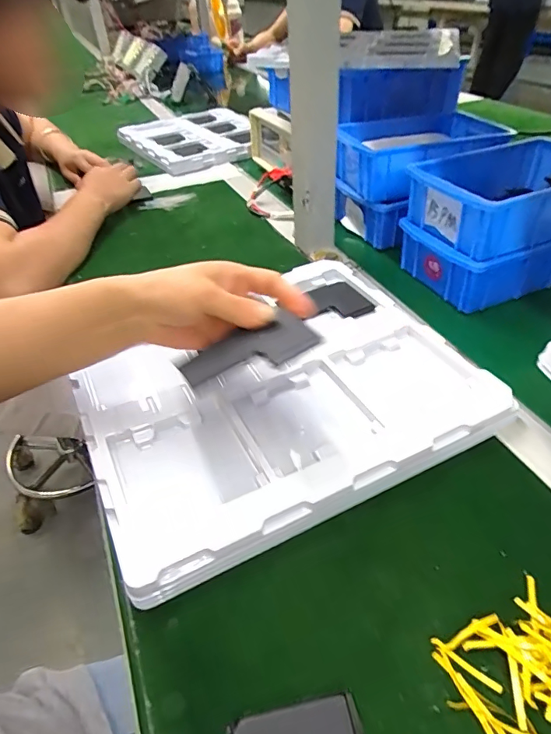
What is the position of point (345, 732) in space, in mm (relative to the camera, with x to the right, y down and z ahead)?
(34, 181, 232)

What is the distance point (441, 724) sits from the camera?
9.33 inches

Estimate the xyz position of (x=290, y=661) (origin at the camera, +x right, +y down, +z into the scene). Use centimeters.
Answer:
(0.8, 16.2, 25.9)

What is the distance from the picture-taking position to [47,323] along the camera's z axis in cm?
34.7

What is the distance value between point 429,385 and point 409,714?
23.8 centimetres

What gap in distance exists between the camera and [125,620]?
0.28 m

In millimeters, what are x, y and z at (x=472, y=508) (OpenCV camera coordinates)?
(137, 98, 325)

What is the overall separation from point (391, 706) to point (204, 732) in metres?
0.10

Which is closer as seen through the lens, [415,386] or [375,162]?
[415,386]

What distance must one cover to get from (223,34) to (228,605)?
6.399 feet

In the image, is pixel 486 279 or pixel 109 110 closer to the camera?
pixel 486 279

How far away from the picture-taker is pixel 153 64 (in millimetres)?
1421

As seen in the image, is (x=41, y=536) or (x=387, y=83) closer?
(x=387, y=83)

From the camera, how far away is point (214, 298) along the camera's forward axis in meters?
0.33

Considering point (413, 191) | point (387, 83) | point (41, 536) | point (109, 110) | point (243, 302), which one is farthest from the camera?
point (109, 110)

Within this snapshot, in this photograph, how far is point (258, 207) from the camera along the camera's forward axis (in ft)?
2.44

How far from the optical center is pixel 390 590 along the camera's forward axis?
28.7 centimetres

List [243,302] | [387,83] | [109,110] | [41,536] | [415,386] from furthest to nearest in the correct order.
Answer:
[109,110], [41,536], [387,83], [415,386], [243,302]

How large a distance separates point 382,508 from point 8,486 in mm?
1069

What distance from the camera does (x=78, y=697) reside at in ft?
1.39

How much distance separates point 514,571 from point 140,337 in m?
0.30

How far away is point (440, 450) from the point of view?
0.35 metres

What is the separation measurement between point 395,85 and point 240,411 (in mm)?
512
